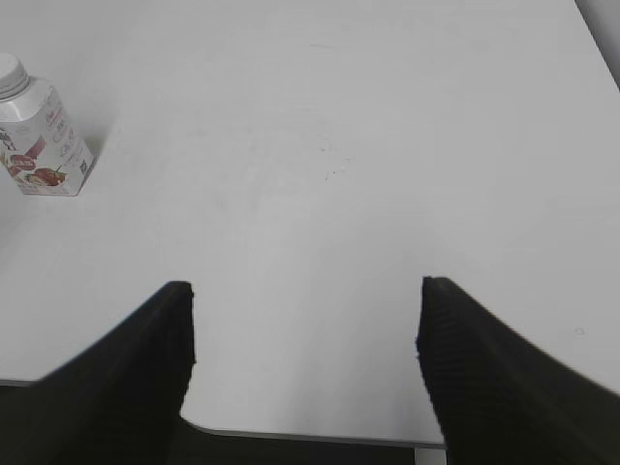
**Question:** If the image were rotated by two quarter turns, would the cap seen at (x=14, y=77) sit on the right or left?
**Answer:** right

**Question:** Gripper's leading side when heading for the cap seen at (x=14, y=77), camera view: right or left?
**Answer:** left

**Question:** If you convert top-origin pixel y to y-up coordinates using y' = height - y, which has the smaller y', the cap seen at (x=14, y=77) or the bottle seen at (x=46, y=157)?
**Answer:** the bottle

